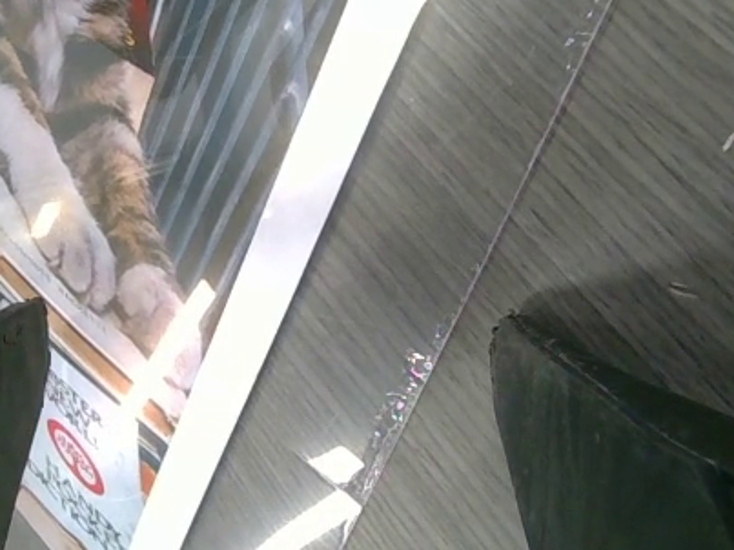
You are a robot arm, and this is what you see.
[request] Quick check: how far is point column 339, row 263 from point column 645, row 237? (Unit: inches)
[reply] 2.5 inches
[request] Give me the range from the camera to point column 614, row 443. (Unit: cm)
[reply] 9.9 centimeters
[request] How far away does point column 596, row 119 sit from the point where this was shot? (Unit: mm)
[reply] 138 millimeters
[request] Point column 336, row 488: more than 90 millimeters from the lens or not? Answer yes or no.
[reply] yes
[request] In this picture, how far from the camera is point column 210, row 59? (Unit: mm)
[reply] 180 millimeters
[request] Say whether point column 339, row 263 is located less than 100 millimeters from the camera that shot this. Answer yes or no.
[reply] no
